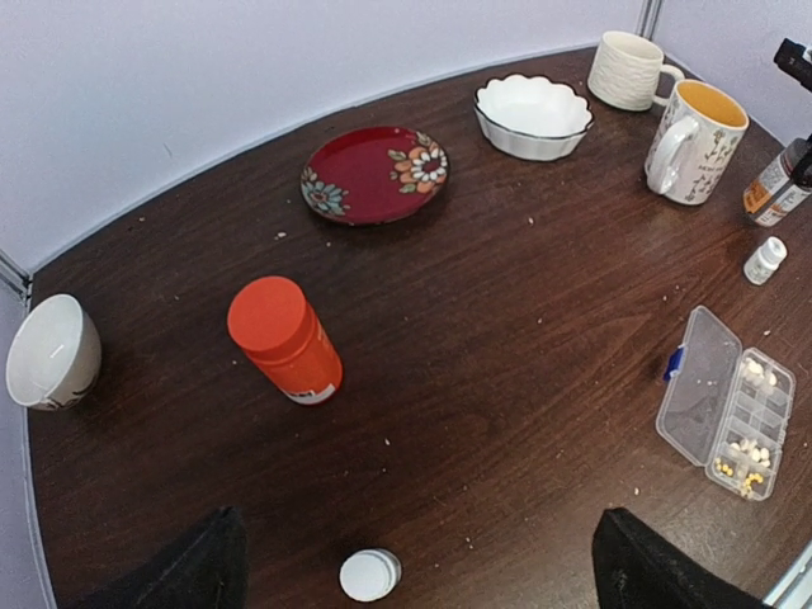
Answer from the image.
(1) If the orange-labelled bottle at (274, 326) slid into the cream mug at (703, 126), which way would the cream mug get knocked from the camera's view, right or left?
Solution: right
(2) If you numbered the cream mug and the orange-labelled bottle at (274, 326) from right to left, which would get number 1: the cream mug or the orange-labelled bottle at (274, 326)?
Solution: the cream mug
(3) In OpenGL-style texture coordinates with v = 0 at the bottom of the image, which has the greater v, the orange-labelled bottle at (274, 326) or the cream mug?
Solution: the cream mug
